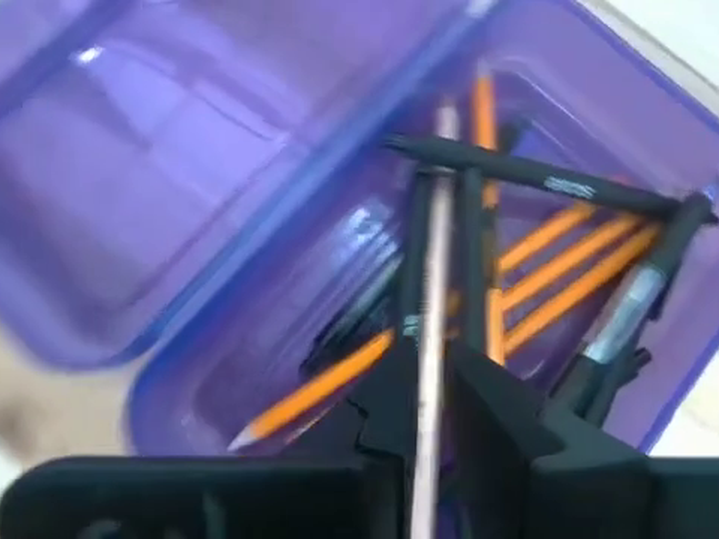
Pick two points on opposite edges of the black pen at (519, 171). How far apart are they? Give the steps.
True size ≈ 11.4 cm
Edges: (389, 139), (675, 209)
Size in the image = √((675 - 389)² + (209 - 139)²) = 294 px
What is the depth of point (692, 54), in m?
0.223
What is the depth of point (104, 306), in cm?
18.3
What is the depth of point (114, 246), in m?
0.183
